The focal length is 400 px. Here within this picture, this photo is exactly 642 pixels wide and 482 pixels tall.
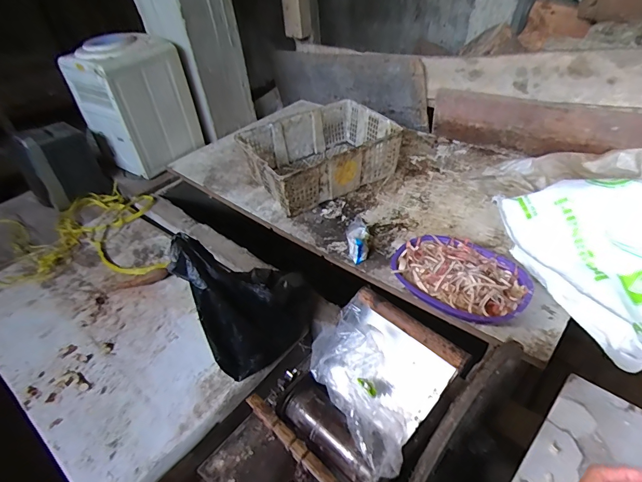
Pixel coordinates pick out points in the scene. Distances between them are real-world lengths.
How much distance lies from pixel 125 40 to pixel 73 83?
0.771ft

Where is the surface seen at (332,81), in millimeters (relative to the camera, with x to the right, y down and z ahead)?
(52, -710, 1777)

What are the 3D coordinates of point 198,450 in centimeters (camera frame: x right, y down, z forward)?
(-25.1, 42.7, 81.4)

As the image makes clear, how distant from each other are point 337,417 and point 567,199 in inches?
28.97

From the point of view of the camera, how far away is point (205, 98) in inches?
64.01

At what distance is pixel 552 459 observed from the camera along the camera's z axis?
1.542ft

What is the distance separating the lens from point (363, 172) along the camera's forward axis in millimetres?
1305

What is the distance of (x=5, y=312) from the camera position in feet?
3.553

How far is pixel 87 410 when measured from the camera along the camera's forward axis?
84.8 cm

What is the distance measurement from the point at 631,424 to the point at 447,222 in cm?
73.2

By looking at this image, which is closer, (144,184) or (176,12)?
(176,12)

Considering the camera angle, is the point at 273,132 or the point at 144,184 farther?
the point at 144,184

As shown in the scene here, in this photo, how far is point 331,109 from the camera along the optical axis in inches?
58.32

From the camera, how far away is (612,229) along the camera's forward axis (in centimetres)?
86.3

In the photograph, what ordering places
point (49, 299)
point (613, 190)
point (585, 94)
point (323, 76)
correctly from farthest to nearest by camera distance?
point (323, 76), point (585, 94), point (49, 299), point (613, 190)

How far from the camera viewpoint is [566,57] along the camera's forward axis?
120.1 centimetres

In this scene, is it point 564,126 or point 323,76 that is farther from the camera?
point 323,76

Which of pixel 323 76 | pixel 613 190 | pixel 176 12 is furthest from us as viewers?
pixel 323 76

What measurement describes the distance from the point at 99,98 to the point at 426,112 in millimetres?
1245

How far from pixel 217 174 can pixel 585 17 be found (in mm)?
1789

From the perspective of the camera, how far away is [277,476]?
69.3 cm

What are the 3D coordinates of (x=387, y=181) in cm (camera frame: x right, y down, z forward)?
(22.7, -20.4, 135.4)

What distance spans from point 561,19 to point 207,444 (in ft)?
8.190
